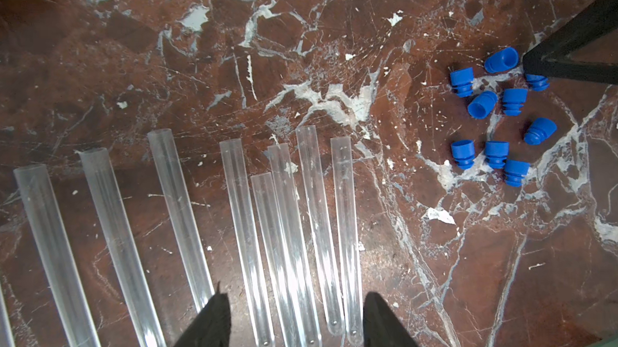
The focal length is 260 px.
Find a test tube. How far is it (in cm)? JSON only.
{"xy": [34, 183], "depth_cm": 17.5}
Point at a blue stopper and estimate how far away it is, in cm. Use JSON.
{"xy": [542, 128], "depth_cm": 22.3}
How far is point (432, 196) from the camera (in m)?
0.221
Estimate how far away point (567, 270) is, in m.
0.242
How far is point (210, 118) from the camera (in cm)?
19.4
